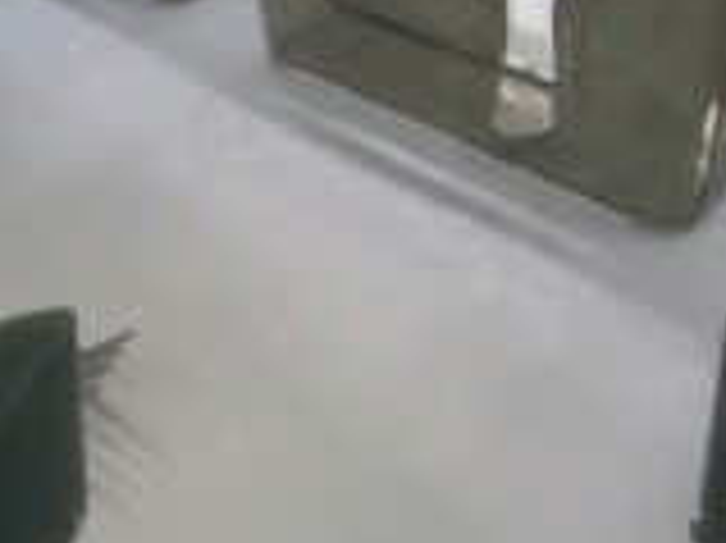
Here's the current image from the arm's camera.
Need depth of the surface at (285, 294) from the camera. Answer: Roughly 10.0 inches.
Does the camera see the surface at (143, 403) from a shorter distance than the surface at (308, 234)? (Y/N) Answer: Y.
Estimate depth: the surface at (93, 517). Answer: Roughly 8.3 inches.
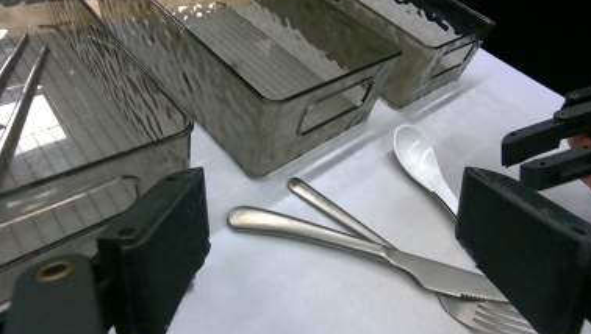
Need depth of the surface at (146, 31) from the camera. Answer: Roughly 11.2 inches.
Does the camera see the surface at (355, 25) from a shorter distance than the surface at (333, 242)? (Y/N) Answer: N.
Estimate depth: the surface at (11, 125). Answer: Roughly 9.6 inches.
